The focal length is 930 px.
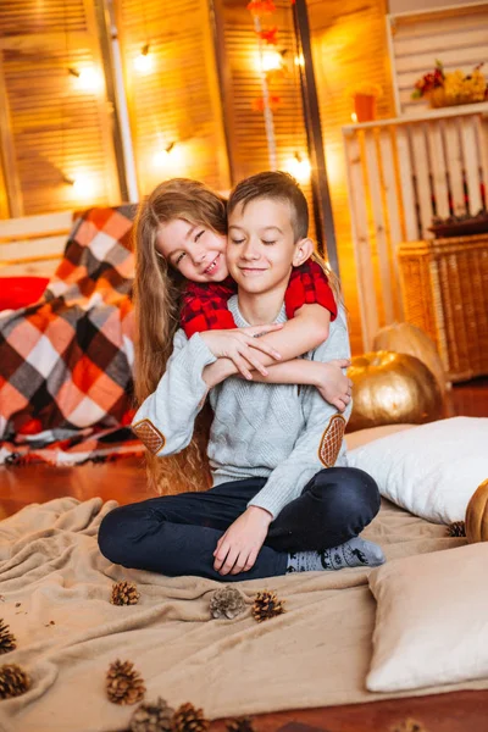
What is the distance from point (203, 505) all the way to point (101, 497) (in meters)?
0.92

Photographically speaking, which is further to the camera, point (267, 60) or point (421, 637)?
point (267, 60)

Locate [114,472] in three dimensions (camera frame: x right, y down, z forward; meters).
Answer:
(-0.40, 0.33, 2.85)

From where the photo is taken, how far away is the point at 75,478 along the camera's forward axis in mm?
2832

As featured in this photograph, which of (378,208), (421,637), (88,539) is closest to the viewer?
(421,637)

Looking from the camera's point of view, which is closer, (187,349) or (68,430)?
(187,349)

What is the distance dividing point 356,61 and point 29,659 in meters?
4.32

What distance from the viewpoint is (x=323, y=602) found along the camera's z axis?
1350mm

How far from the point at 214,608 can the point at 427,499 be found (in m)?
0.56

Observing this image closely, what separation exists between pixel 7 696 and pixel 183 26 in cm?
447

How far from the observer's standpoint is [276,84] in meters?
5.00

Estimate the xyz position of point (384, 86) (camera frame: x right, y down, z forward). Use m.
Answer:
(0.74, -1.48, 4.88)

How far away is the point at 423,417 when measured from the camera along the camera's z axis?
278 centimetres

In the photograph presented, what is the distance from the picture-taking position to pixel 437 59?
470 centimetres

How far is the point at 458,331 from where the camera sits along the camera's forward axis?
3.75 m

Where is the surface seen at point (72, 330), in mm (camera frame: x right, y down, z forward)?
(-637, -134, 3443)

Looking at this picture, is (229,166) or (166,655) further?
(229,166)

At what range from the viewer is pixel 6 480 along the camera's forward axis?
2.94 metres

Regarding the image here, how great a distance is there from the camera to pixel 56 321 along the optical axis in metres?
3.46

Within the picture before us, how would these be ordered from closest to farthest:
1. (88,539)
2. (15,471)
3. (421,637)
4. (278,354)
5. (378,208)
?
(421,637), (278,354), (88,539), (15,471), (378,208)

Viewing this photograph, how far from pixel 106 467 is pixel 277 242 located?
62.0 inches

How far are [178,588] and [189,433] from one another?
261mm

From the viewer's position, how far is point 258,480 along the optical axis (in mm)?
1628
